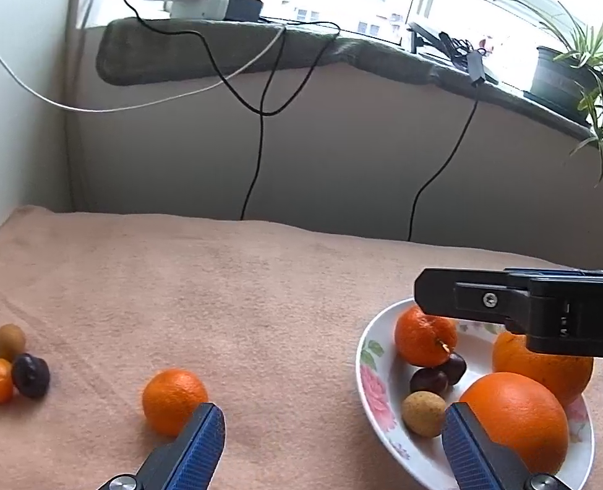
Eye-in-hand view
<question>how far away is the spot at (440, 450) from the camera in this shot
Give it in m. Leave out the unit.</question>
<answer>0.188</answer>
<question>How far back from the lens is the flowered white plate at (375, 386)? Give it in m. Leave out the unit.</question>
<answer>0.201</answer>
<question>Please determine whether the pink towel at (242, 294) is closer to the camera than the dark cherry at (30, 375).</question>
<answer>no</answer>
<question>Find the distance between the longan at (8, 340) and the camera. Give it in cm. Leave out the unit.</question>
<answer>18.8</answer>
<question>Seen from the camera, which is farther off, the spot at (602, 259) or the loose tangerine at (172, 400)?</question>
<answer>spot at (602, 259)</answer>
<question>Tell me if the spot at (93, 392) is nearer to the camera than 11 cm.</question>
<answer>no</answer>
